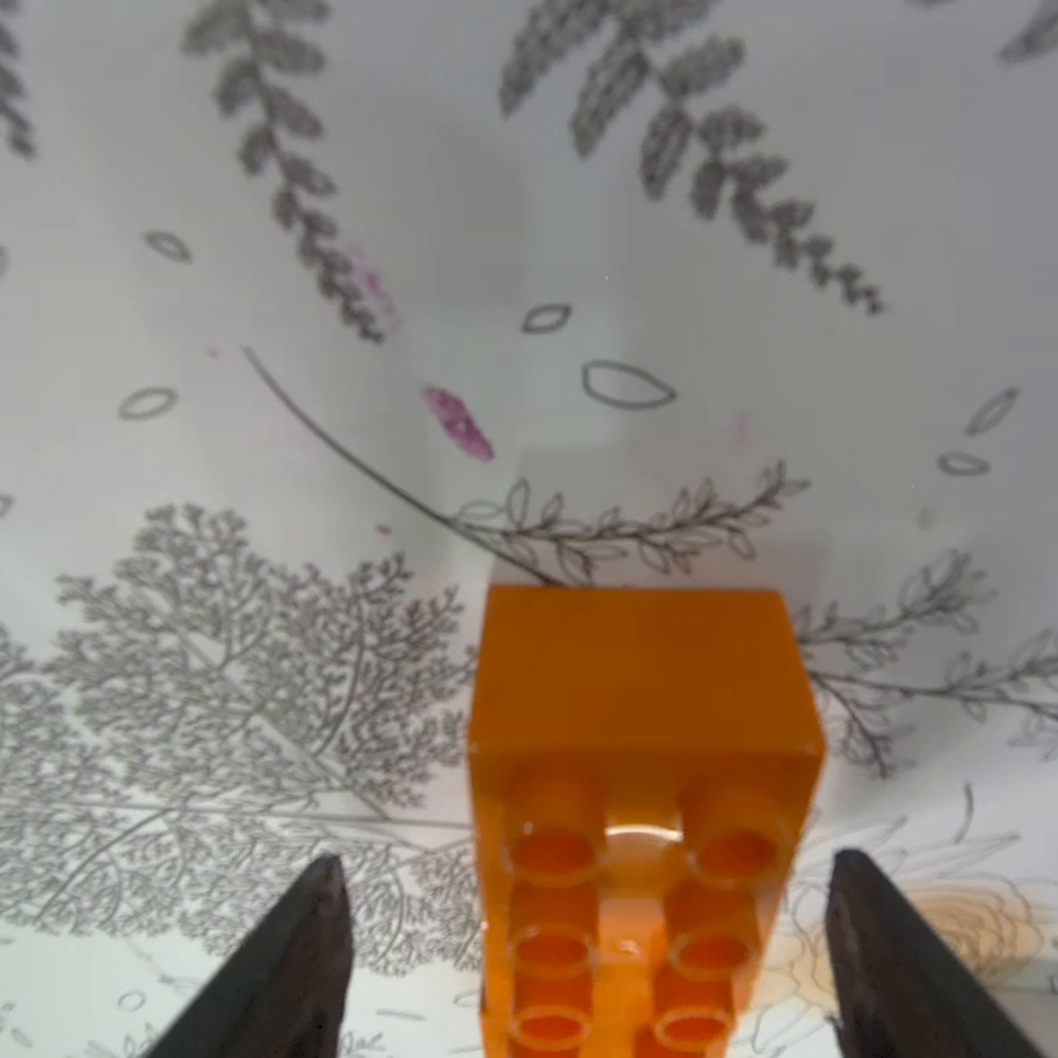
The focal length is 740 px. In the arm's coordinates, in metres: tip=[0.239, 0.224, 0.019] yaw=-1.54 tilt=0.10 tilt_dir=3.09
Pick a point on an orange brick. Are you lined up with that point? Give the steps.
Orange brick: at (645, 722)
Going straight down, the gripper lands at: (583, 893)
Gap right in the picture ≈ 0.005 m
Gap up in the picture ≈ 0.042 m
Picture right, in the arm's axes = (cos(yaw), sin(yaw)) = (cos(-1.54), sin(-1.54)) = (0.031, -1.000)
Picture up, in the arm's axes = (-sin(yaw), cos(yaw)) = (1.000, 0.031)
Move = gap right × picture right + gap up × picture up = 0.005 × (0.031, -1.000) + 0.042 × (1.000, 0.031) = (0.042, -0.004) m
Target = tip + move = (0.239, 0.224) + (0.042, -0.004) = (0.281, 0.220) m
Length of the move = √(0.042² + (-0.004)²) = 0.042 m
Lined up (within 0.02 m)? 0.042 ≥ 0.02, so no
